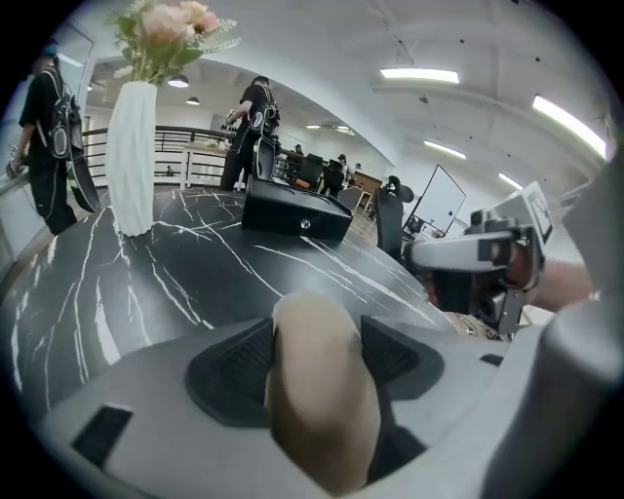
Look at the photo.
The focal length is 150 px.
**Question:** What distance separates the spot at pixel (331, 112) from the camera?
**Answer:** 258.5 centimeters

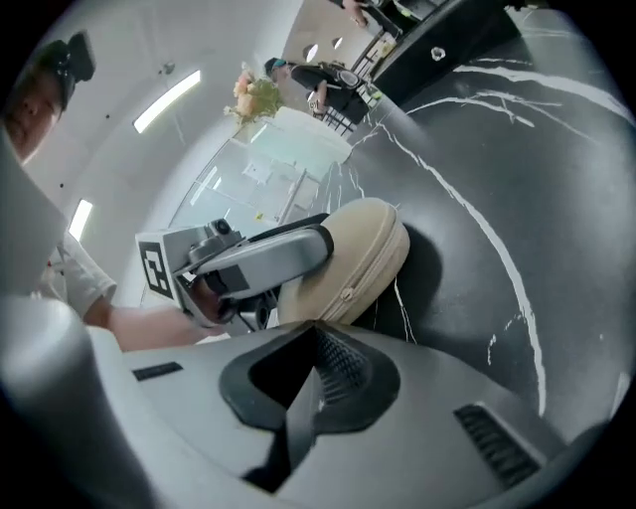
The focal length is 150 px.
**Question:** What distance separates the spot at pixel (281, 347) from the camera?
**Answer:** 6.6 centimeters

